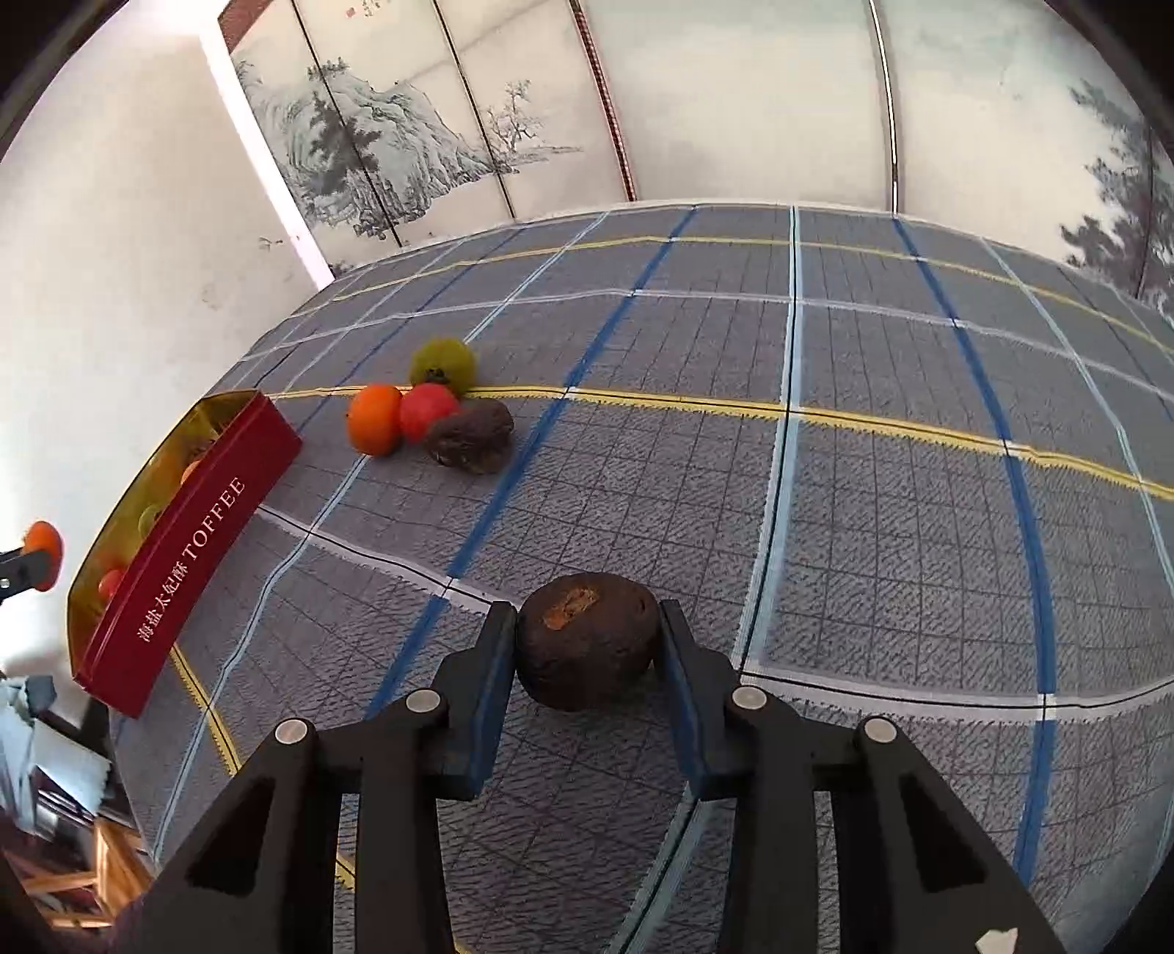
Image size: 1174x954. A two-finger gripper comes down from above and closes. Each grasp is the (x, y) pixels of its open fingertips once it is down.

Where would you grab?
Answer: [[419, 501], [546, 416]]

